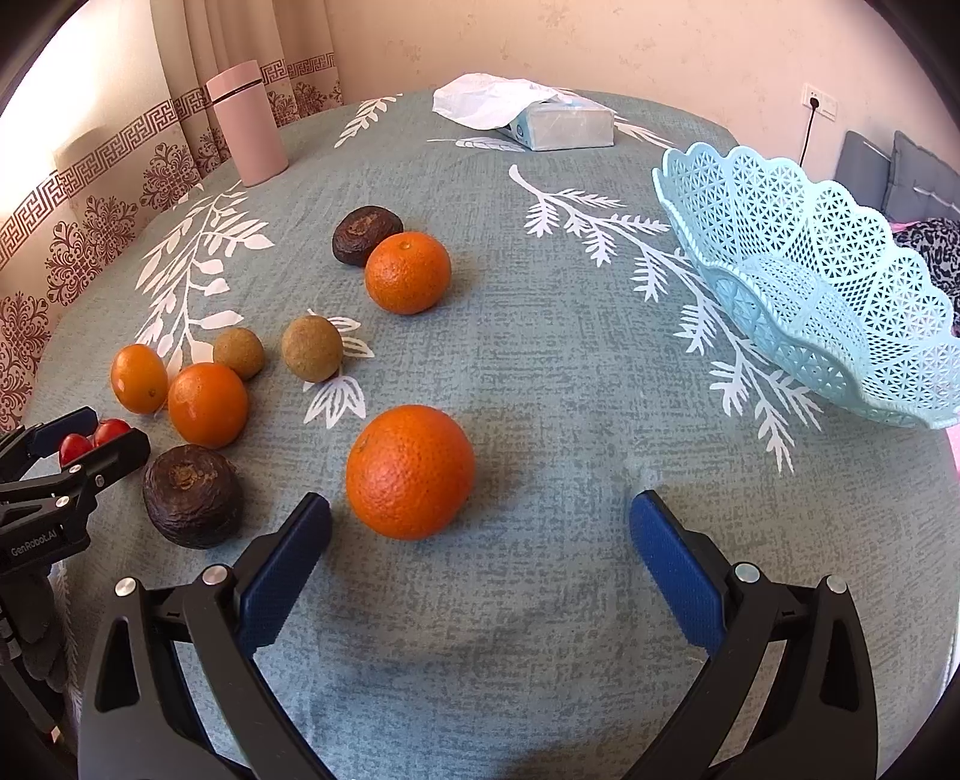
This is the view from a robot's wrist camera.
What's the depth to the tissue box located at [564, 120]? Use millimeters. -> Approximately 255 millimeters.
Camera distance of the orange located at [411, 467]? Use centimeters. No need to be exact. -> About 9 centimeters from the camera.
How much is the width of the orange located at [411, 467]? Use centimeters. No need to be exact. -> About 3 centimeters, judging by the image.
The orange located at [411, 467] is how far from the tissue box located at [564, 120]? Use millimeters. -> Looks like 324 millimeters.
